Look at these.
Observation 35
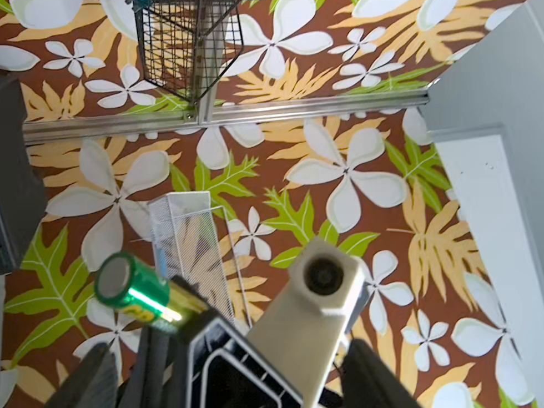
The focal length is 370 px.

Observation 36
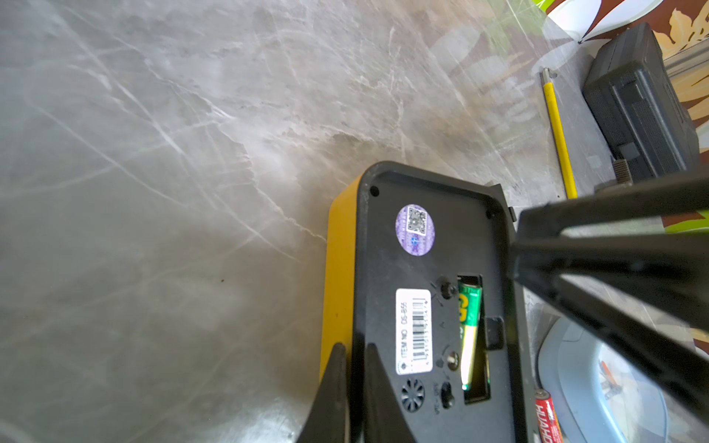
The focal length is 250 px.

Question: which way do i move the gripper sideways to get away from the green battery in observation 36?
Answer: left

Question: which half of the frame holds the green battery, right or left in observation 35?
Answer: left

